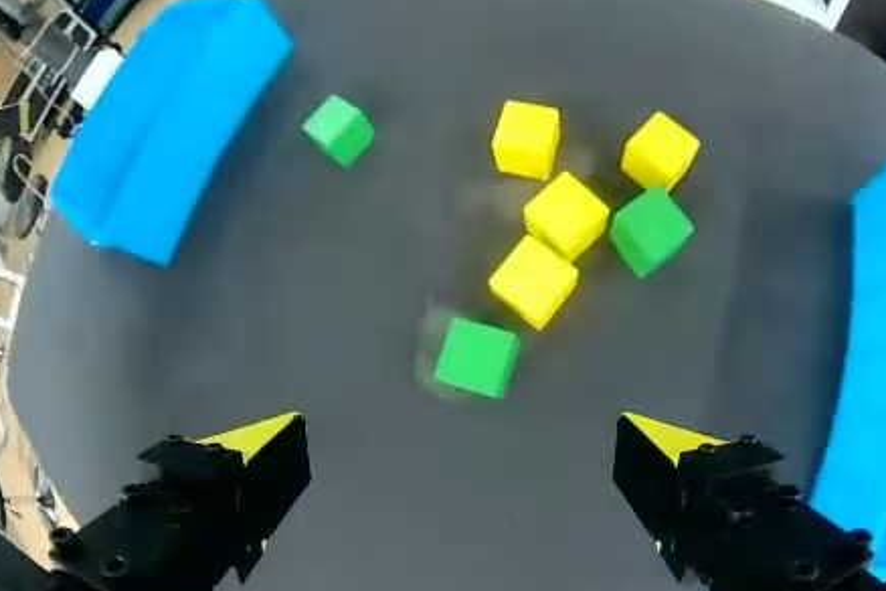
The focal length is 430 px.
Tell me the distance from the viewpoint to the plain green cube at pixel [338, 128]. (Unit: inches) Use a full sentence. The distance between the lens and the plain green cube at pixel [338, 128] is 9.4 in.
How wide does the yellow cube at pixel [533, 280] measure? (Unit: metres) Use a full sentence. The real-world width of the yellow cube at pixel [533, 280] is close to 0.031 m.
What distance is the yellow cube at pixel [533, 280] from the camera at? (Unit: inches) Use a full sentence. In this image, the depth of the yellow cube at pixel [533, 280] is roughly 7.5 in.
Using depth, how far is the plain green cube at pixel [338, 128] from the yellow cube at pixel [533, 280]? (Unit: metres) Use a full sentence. A string stretched from the plain green cube at pixel [338, 128] to the yellow cube at pixel [533, 280] would measure 0.149 m.
